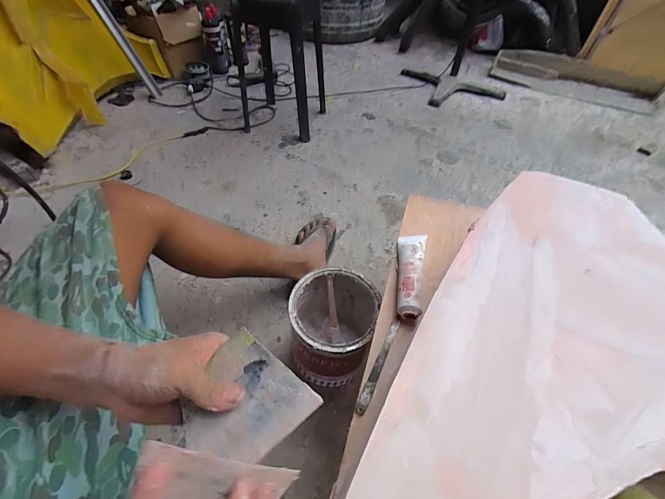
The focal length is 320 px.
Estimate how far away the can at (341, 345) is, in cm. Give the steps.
Endpoints: (333, 267), (333, 388)
True size ≈ 24.3 cm
Apparent size = 388 - 267 = 121 px
Depth = focal length · true size / apparent size = 320 · 24.3 / 121 = 64.3 cm
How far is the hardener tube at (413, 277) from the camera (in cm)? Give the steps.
Endpoints: (412, 235), (406, 319)
True size ≈ 13.4 cm
Apparent size = √((412 - 406)² + (319 - 235)²) = 84 px
Depth = focal length · true size / apparent size = 320 · 13.4 / 84 = 51.0 cm
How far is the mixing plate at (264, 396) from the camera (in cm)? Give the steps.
Endpoints: (273, 353), (186, 448)
True size ≈ 10.7 cm
Apparent size = √((273 - 186)² + (448 - 353)²) = 129 px
Depth = focal length · true size / apparent size = 320 · 10.7 / 129 = 26.5 cm
